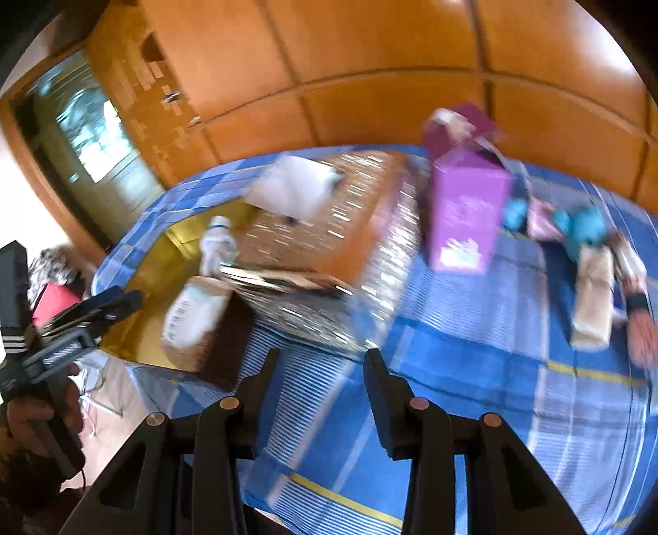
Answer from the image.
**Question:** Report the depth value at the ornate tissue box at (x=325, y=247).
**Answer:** 15 cm

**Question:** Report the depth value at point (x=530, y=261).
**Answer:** 21 cm

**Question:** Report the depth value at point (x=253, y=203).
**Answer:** 18 cm

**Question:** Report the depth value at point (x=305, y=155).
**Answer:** 51 cm

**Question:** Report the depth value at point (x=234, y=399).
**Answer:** 8 cm

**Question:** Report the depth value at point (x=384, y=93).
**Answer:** 37 cm

